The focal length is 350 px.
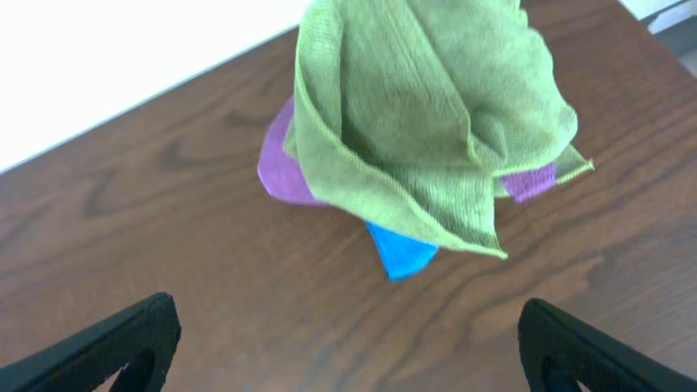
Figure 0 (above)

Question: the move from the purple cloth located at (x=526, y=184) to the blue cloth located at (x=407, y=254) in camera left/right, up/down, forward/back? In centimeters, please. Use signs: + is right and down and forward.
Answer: [-7.2, +5.5, +4.6]

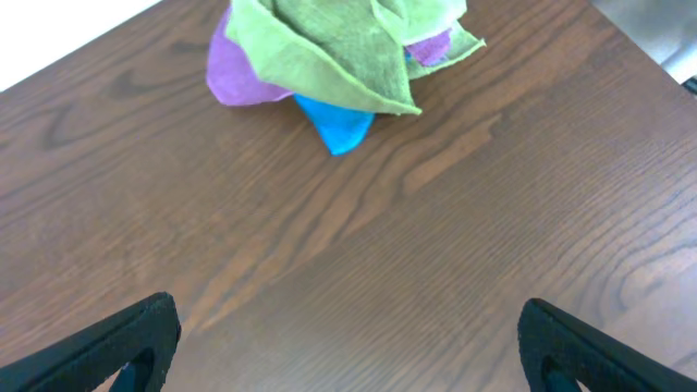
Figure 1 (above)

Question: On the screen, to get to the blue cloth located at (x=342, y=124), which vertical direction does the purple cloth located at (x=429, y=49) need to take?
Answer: down

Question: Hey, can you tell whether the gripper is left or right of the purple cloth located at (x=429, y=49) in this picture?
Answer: left

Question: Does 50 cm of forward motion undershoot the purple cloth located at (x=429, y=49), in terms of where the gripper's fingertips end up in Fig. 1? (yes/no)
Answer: no

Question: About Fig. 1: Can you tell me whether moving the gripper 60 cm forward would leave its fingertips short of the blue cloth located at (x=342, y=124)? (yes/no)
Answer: no

